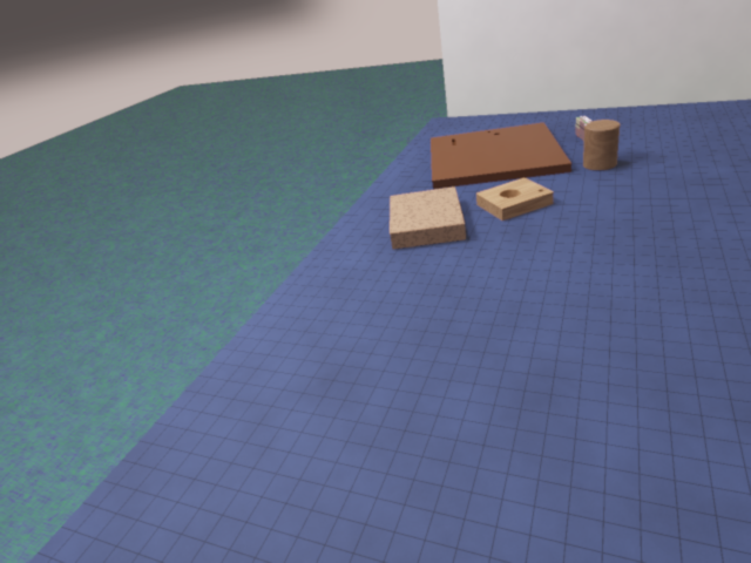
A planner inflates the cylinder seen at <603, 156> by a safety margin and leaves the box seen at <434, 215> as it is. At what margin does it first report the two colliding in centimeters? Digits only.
17
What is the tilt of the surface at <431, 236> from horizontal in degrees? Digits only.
90
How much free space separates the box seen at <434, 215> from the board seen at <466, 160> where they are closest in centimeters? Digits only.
5
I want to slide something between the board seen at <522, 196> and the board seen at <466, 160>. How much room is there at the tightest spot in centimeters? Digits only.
3
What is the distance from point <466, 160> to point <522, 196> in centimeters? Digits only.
16
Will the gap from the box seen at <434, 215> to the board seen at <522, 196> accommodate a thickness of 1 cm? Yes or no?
yes
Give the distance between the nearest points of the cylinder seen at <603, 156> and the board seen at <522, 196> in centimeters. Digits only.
9
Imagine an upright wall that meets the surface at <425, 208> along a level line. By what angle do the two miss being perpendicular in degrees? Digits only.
0
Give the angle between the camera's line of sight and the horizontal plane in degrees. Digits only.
31
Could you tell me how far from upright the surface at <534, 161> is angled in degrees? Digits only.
89
